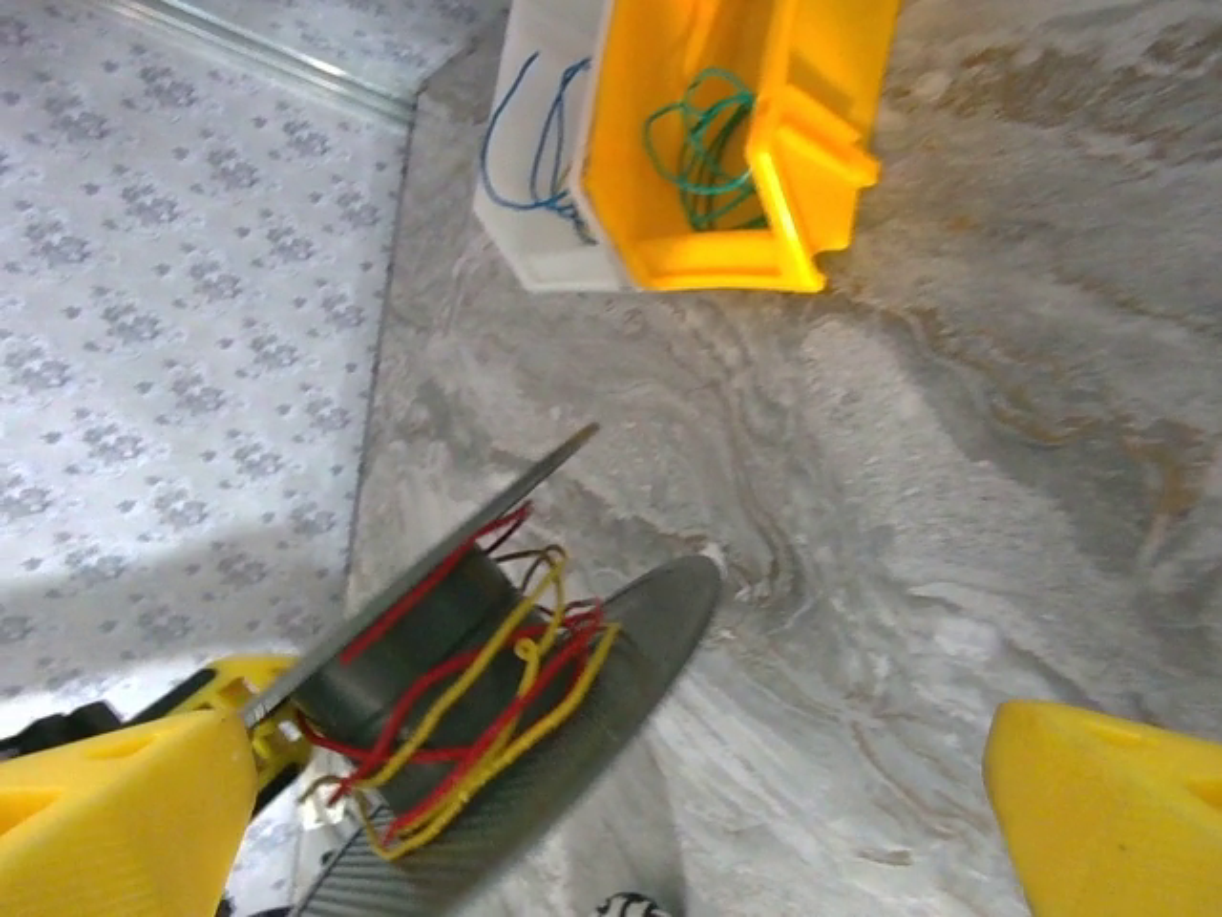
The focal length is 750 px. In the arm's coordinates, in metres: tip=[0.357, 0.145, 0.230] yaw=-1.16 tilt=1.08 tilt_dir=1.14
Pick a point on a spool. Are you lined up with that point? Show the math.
Spool: at (411, 660)
Where the gripper would land if lowered straight down: (1178, 692)
Offset right in the picture: about -0.134 m
Offset up in the picture: about 0.013 m
Picture right, in the arm's axes = (cos(yaw), sin(yaw)) = (cos(-1.16), sin(-1.16)) = (0.399, -0.917)
Picture up, in the arm's axes = (-sin(yaw), cos(yaw)) = (0.917, 0.399)
Move = offset right * picture right + offset up * picture up = -0.134 * (0.399, -0.917) + 0.013 * (0.917, 0.399) = (-0.042, 0.128) m
New position = tip + move = (0.357, 0.145) + (-0.042, 0.128) = (0.315, 0.273) m
Length of the move = sqrt((-0.042)^2 + 0.128^2) = 0.135 m
Lined up (within 0.02 m)? 0.135 >= 0.02, so no
